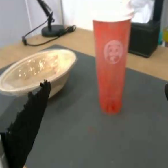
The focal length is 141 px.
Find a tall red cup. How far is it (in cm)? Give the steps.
Location: (111, 69)
Opposite edges: (95, 61), (126, 62)
Size in the image = sqrt((126 - 95)^2 + (62 - 61)^2) = 31 px
Actual size ≈ 6.5 cm
Depth = focal length * actual size / size in the image = 141 * 6.5 / 31 = 29.6 cm
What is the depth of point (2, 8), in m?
1.04
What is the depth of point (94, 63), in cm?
52.0
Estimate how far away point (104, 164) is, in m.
0.25
